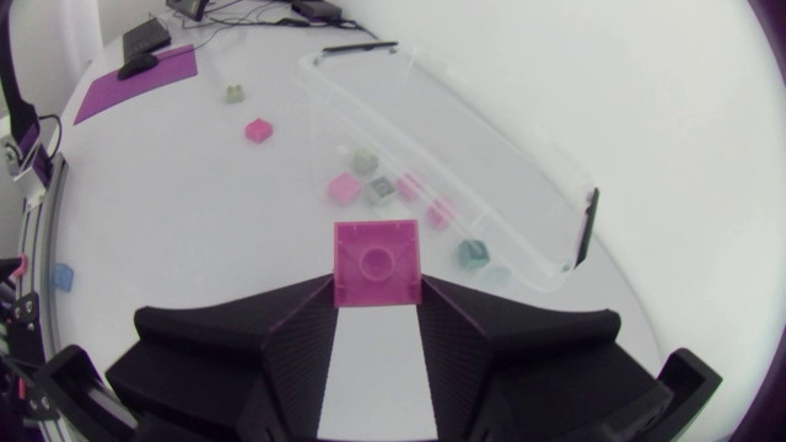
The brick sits 3.8 inches from the camera.
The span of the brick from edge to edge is 1.2 inches.
